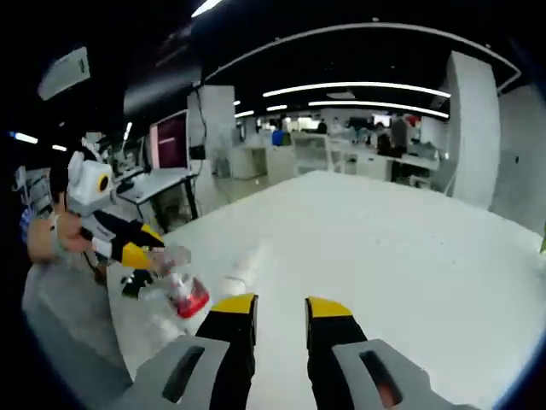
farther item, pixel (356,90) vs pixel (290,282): pixel (356,90)
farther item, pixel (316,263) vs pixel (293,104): pixel (293,104)
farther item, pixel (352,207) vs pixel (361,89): pixel (361,89)
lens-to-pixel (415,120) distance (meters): 3.35
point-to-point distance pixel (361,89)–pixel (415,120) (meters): 1.66
